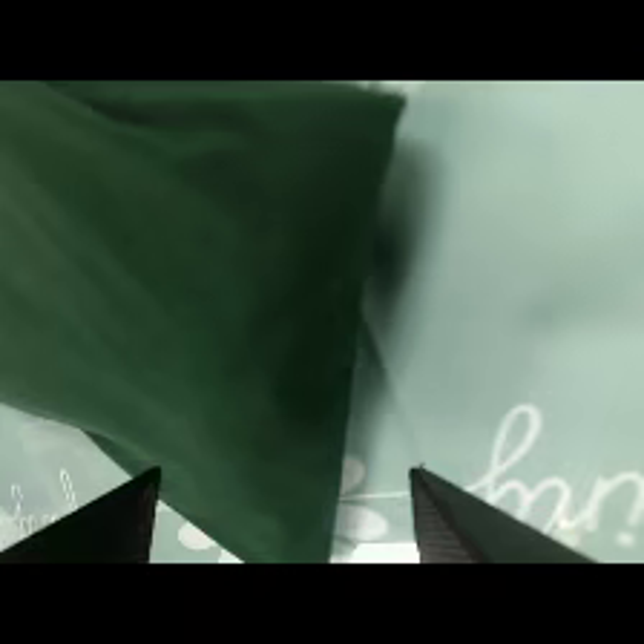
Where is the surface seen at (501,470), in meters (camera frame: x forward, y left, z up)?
(0.196, -0.066, -0.033)

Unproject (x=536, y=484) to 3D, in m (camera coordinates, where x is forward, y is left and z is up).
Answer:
(0.190, -0.074, -0.037)

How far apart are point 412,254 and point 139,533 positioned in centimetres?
10.7

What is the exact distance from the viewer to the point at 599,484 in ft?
0.583

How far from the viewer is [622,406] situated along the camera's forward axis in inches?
6.57

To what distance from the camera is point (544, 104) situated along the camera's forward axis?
153 mm

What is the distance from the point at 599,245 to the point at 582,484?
0.217 ft

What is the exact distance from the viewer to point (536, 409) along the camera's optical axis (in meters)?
0.182

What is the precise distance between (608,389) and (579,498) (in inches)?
1.36

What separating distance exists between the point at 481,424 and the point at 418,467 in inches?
1.13

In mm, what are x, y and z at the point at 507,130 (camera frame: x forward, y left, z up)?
(160, -55, 55)

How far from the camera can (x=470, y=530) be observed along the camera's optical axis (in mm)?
151

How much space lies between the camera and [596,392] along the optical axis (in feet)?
0.557

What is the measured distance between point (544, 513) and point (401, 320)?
0.070 metres

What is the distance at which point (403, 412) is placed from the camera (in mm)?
210

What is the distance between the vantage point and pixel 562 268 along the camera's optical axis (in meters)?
0.164

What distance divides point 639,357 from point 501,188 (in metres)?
0.053

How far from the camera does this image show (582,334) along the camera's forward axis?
16.7 centimetres
